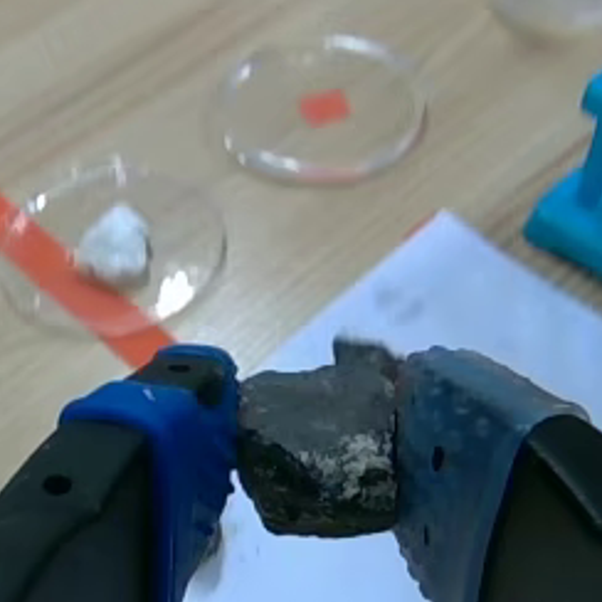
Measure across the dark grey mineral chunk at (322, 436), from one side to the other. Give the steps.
True size ≈ 2.3 cm
Edges: (239, 433), (392, 440)
Size in pixels = √((392 - 239)² + (440 - 433)²) = 153 px
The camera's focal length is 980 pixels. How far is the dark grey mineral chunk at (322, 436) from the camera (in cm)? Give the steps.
Distance = focal length × true size / size in pixels = 980 × 2.3 / 153 = 14.7 cm
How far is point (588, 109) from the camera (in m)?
0.317
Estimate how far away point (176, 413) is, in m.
0.121
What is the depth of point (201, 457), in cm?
13.1
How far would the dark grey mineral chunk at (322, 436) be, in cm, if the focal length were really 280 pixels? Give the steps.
Distance = focal length × true size / size in pixels = 280 × 2.3 / 153 = 4.2 cm
